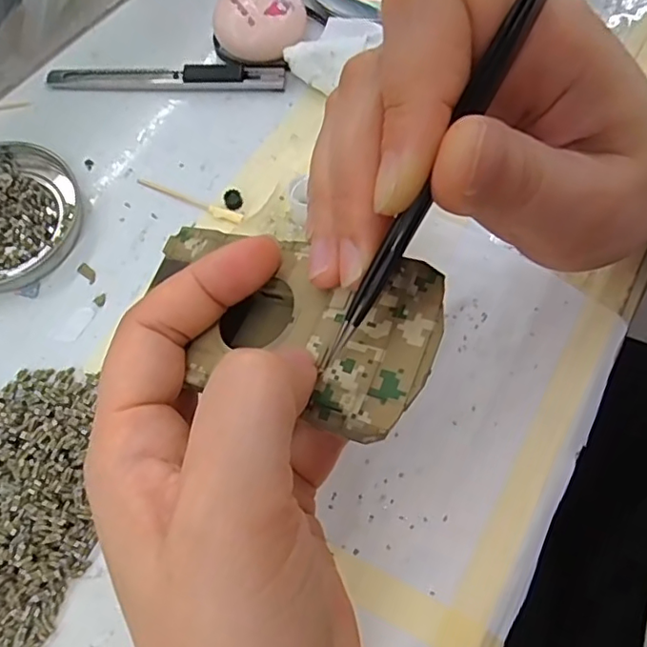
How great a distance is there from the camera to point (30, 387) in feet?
0.78

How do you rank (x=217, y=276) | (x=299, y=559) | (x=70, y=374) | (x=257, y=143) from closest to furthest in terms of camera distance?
(x=299, y=559), (x=217, y=276), (x=70, y=374), (x=257, y=143)

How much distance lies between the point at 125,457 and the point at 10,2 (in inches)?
10.69

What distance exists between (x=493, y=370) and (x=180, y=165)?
0.602 ft

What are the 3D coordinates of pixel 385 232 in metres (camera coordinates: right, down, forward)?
(0.015, -0.021, 0.135)

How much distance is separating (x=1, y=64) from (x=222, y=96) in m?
0.12

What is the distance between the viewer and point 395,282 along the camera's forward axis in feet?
0.49

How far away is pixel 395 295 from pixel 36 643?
18.4cm

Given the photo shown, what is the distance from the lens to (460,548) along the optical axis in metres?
0.21

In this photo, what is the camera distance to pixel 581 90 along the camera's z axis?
0.14 meters

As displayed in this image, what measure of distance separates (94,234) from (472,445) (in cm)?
20.1

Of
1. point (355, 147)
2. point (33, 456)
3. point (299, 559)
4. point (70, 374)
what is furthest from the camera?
point (70, 374)

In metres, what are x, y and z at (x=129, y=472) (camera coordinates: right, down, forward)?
(-0.047, 0.036, 0.132)

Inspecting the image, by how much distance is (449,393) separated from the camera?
0.787 ft

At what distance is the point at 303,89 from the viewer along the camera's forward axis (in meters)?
0.31

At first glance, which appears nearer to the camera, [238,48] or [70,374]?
[70,374]

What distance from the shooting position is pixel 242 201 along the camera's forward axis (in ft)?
0.93

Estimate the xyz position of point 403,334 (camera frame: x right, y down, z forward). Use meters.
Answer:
(0.020, 0.003, 0.143)

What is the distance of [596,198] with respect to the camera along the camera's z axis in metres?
0.14

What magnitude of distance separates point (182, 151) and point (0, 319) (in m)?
0.12

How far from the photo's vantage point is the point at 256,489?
104 millimetres

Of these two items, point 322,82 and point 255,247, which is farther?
point 322,82

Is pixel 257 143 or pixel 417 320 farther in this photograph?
pixel 257 143
